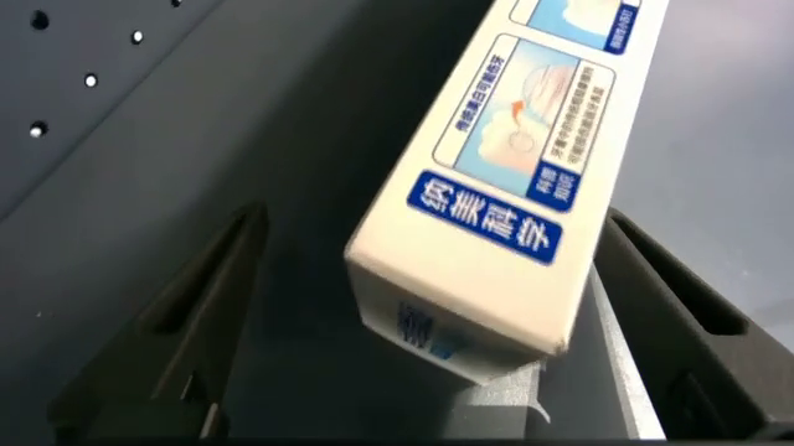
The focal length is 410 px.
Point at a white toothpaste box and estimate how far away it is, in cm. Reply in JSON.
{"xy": [469, 252], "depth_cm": 7.4}
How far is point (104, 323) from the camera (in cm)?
13.7
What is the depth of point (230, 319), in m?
0.095
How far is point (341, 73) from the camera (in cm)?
18.0
